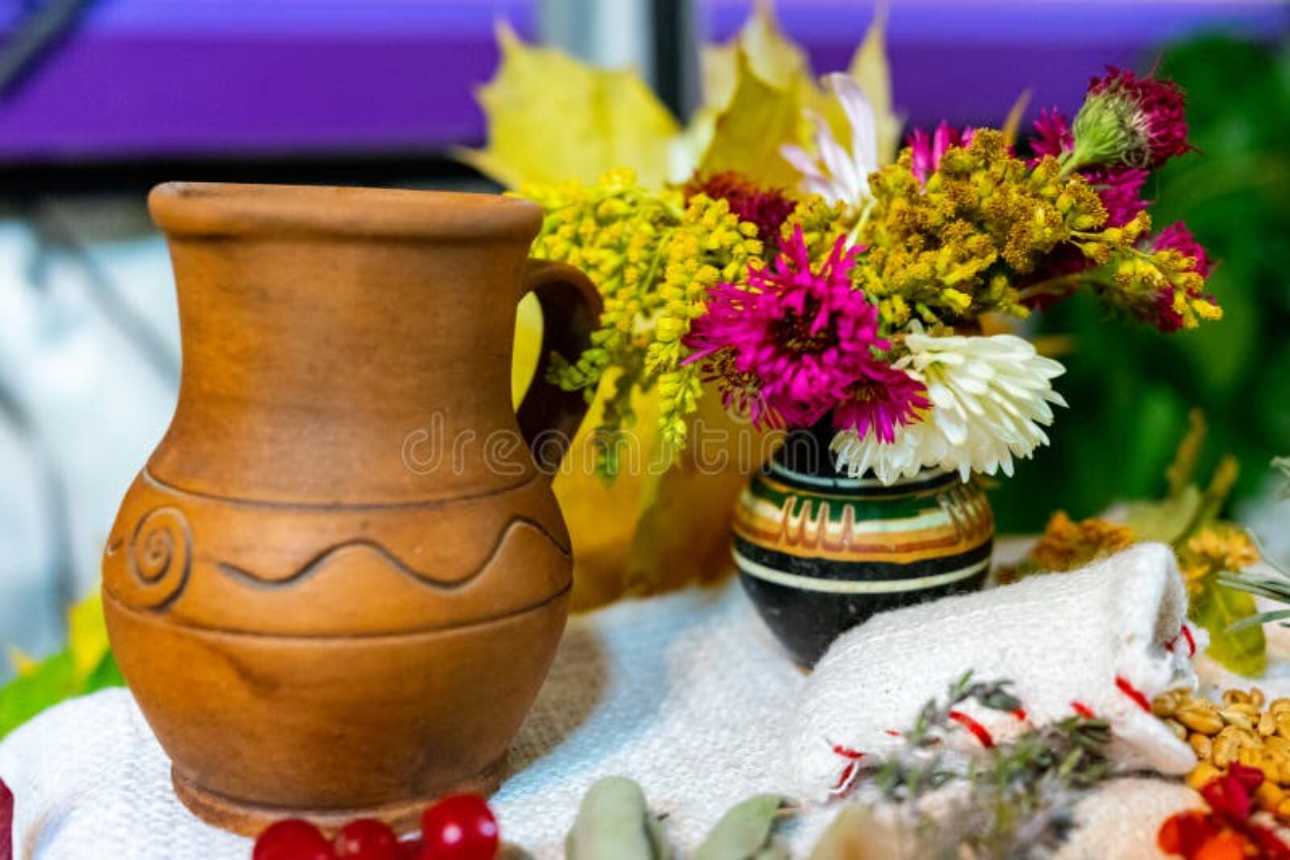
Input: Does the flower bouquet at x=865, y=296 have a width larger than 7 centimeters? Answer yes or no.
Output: Yes.
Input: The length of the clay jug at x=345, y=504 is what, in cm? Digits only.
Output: 13.6
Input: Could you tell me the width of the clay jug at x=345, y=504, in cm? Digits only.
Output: 9.3
